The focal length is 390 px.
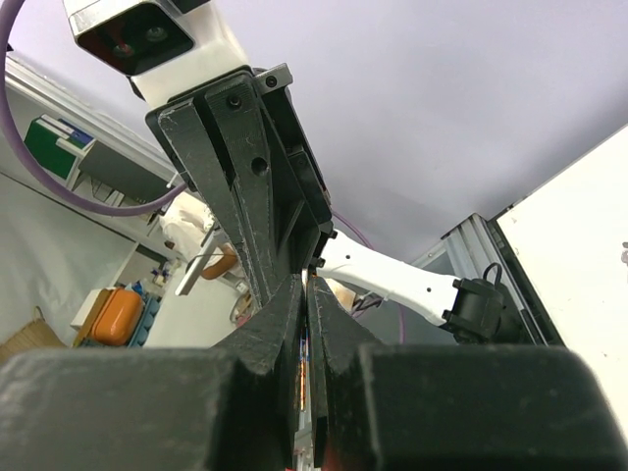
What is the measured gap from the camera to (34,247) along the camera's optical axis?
2.55 m

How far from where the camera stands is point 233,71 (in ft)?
0.64

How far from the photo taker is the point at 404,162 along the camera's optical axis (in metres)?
0.73

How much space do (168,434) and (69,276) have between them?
3047 mm

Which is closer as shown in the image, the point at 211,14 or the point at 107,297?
the point at 211,14

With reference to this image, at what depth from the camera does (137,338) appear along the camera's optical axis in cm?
237.8

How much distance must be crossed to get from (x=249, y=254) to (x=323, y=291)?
7.4 cm

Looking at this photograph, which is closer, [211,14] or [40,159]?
[211,14]

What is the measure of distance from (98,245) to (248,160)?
10.181 ft

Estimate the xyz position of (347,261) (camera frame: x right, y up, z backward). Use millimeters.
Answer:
(51, -39, -553)

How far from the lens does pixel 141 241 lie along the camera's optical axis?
306.8 cm

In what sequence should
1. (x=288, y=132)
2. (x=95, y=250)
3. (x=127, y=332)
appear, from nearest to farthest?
(x=288, y=132) → (x=127, y=332) → (x=95, y=250)

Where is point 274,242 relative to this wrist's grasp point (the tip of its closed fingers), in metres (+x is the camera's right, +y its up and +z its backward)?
(-0.016, 0.014, -0.041)

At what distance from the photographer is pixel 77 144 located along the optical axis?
2.50m

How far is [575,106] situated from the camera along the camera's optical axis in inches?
25.42

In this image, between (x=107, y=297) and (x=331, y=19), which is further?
(x=107, y=297)

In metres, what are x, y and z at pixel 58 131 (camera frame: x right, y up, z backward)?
(-1.635, 0.659, -2.464)

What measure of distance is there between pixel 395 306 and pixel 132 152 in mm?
620

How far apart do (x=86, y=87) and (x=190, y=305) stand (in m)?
2.29

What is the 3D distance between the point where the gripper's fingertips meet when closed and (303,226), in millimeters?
90

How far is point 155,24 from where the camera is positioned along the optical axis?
0.560ft

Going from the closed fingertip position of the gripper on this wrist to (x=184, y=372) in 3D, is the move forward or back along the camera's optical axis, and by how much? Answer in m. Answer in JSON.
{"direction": "back", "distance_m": 0.117}

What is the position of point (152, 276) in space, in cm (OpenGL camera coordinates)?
(-123.1, -32.5, -297.4)

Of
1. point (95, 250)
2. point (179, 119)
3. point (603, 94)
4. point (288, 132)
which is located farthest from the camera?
point (95, 250)

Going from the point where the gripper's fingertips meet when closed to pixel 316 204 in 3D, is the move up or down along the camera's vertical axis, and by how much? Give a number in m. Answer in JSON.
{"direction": "up", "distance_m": 0.037}

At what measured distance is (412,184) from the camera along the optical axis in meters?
0.76

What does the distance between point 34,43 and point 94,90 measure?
4.12 inches
